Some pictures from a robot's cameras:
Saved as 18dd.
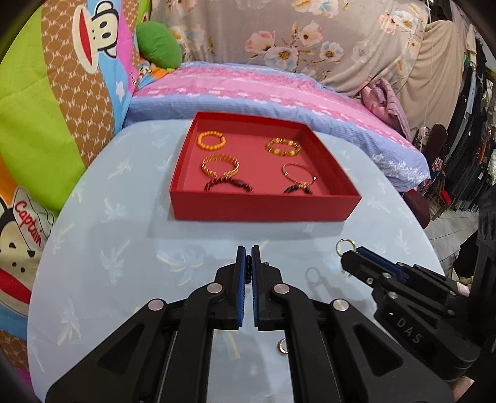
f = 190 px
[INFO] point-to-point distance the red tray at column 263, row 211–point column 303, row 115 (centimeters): 41.0
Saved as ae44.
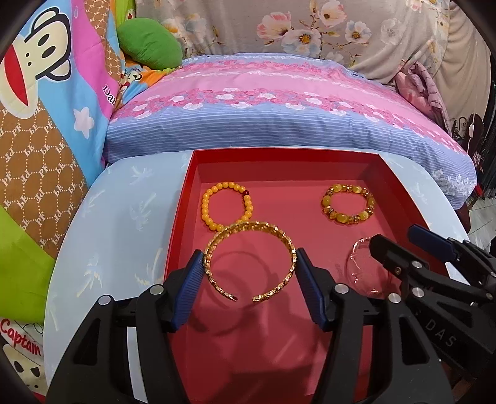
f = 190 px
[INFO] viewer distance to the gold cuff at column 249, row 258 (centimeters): 16.9
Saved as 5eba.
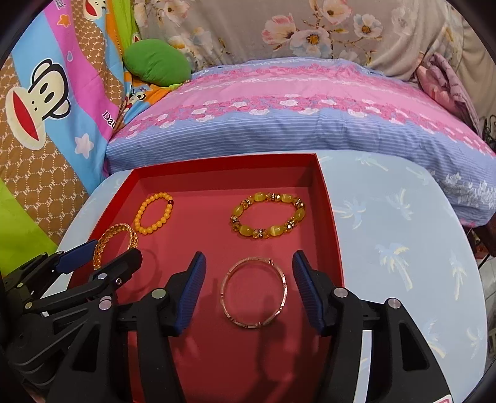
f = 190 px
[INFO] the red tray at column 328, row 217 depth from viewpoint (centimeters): 14.0
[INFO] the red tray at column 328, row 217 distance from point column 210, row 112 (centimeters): 33.8
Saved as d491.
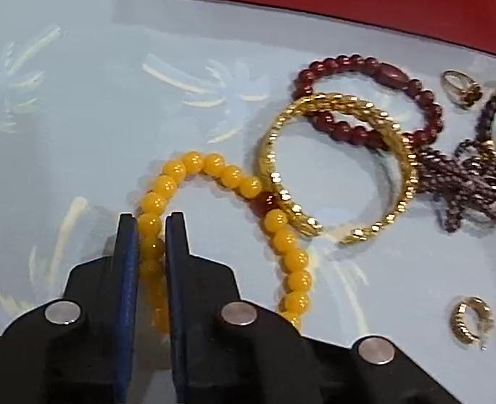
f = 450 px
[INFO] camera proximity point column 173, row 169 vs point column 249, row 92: point column 173, row 169
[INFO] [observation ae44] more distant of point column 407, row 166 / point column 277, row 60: point column 277, row 60
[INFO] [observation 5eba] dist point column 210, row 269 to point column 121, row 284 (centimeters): 8.8
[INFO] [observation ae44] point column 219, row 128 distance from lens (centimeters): 30.7
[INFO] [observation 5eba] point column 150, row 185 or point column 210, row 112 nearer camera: point column 150, row 185
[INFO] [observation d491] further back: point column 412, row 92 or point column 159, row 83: point column 412, row 92
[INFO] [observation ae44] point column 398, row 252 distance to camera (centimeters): 9.2
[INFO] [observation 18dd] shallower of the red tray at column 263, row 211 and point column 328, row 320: point column 328, row 320
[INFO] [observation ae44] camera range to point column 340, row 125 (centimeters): 31.0
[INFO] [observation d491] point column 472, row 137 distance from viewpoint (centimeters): 19.7
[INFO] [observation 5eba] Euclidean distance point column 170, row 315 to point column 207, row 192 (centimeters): 18.9
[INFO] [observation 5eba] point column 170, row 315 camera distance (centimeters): 6.4
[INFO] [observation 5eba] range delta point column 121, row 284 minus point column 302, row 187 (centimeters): -12.1
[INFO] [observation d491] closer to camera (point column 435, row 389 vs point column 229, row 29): point column 435, row 389
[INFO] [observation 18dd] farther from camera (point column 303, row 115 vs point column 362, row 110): point column 362, row 110
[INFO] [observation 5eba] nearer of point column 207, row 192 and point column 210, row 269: point column 210, row 269
